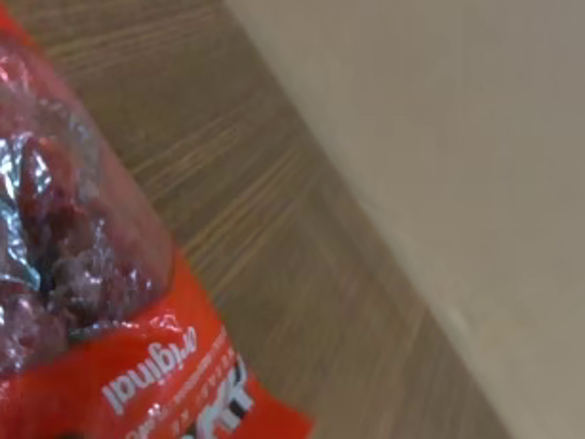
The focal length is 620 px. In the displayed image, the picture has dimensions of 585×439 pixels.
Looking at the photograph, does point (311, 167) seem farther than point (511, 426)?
No

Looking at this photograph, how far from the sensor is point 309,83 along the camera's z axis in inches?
13.32

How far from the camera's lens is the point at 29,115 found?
15.3 centimetres

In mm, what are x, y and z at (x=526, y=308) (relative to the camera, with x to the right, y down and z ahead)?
(137, 52, 348)

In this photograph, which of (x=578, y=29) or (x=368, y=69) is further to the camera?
(x=368, y=69)

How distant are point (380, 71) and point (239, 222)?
0.124 meters

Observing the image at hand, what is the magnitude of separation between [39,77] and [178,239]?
0.079 m

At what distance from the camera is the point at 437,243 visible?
352 mm

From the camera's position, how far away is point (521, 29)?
29.3cm

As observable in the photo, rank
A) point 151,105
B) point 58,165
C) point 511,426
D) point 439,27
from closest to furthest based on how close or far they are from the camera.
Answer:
1. point 58,165
2. point 151,105
3. point 439,27
4. point 511,426

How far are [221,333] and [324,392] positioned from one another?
91 mm

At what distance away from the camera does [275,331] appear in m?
0.245

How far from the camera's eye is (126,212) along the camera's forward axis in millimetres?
161

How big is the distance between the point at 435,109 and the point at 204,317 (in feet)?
0.664

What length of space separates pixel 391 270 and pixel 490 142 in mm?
89

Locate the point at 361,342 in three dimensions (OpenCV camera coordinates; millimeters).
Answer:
(33, 58, 291)

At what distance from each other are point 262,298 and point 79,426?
4.70 inches

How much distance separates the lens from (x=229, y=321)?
226mm

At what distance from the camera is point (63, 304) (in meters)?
0.141

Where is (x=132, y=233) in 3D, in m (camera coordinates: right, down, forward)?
(-0.039, 0.004, 0.159)

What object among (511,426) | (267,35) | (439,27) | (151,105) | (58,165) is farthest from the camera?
(511,426)

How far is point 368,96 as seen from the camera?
33.2cm

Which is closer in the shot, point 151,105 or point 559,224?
point 151,105
